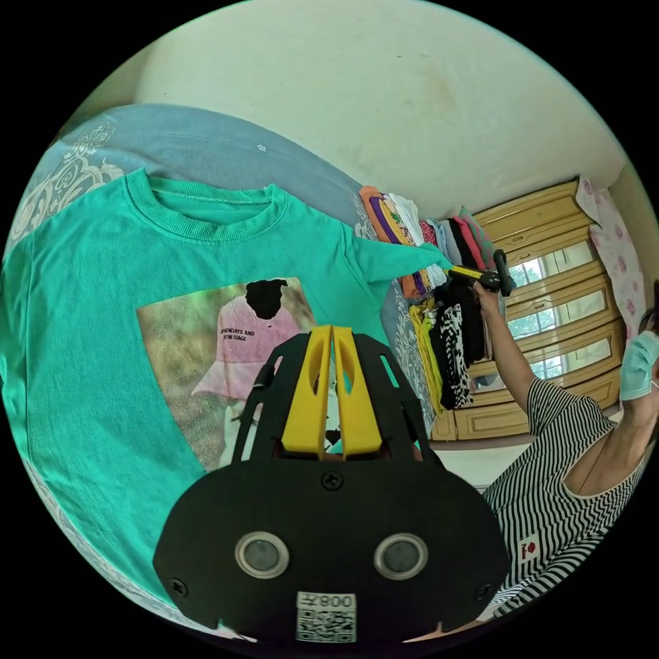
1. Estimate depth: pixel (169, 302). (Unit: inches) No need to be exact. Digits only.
7
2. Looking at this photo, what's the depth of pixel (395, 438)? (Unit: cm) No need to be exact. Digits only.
6
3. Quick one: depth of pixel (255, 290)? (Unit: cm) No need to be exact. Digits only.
26
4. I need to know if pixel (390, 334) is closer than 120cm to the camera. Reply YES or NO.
YES
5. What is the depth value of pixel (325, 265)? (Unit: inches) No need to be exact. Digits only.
15
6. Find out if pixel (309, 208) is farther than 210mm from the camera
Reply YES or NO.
YES
